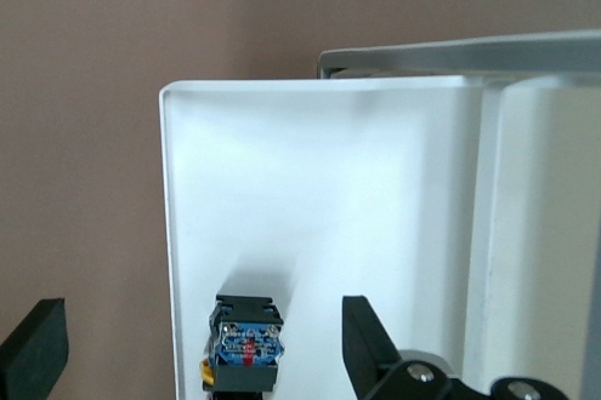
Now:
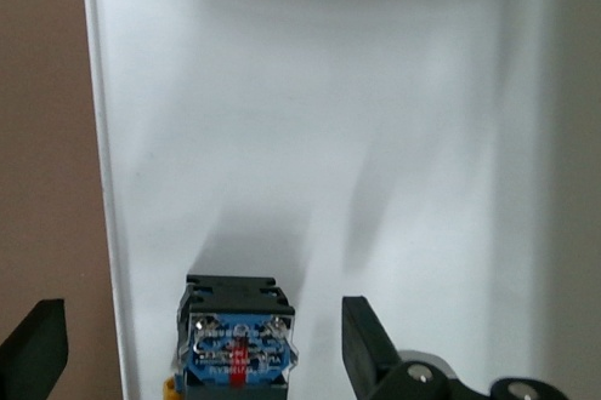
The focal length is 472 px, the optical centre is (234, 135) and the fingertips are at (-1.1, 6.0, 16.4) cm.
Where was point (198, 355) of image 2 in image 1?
[224, 346]
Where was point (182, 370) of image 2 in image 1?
[214, 355]
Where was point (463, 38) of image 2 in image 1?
[401, 148]
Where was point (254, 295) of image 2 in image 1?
[259, 310]
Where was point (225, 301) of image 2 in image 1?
[241, 314]
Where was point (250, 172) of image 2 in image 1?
[260, 232]
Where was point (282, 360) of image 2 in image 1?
[275, 351]
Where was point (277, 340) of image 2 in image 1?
[272, 338]
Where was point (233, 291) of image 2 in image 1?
[246, 307]
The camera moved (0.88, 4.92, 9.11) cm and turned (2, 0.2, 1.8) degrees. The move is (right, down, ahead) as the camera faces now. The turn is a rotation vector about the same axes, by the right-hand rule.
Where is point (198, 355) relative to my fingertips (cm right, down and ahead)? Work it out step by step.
Same point in image 1: (224, 346)
Lens distortion: small
Without the rotation = (224, 346) rotated by (-2, -0.2, -1.8) degrees = (229, 366)
Parallax in x = 229 - 198 = 31 px
Pixels from centre = 229 - 234 = -5 px
Depth = (focal length * move right - pixels from centre * move ahead) / parallax = (472 * 0.88 - (-5) * 9.11) / 31 = (415.36 - (-45.55)) / 31 = 460.91 / 31 = 14.9 cm
Right of the camera = (x - centre x) * depth / focal length = (198 - 234) * 14.9 / 472 = -1.1 cm
Down from the camera = (y - centre y) * depth / focal length = (355 - 135) * 14.9 / 472 = 6.9 cm
Offset = (right, down, depth) - fingertips = (-1.1, 6.9, 14.9) - (-1.1, 6.0, 16.4) = (0.0, 0.9, -1.5) cm
Between the fingers? yes
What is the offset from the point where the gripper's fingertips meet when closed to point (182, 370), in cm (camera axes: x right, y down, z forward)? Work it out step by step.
Same point in image 1: (214, 355)
Lens distortion: small
Without the rotation = (214, 355) rotated by (-2, -0.2, -1.8) degrees = (219, 376)
Parallax in x = 219 - 182 = 37 px
Pixels from centre = 219 - 234 = -15 px
Depth = (focal length * move right - pixels from centre * move ahead) / parallax = (472 * 0.88 - (-15) * 9.11) / 37 = (415.36 - (-136.65)) / 37 = 552.01 / 37 = 14.9 cm
Right of the camera = (x - centre x) * depth / focal length = (182 - 234) * 14.9 / 472 = -1.6 cm
Down from the camera = (y - centre y) * depth / focal length = (370 - 135) * 14.9 / 472 = 7.4 cm
Offset = (right, down, depth) - fingertips = (-1.6, 7.4, 14.9) - (-1.1, 6.0, 16.4) = (-0.5, 1.4, -1.5) cm
Between the fingers? maybe
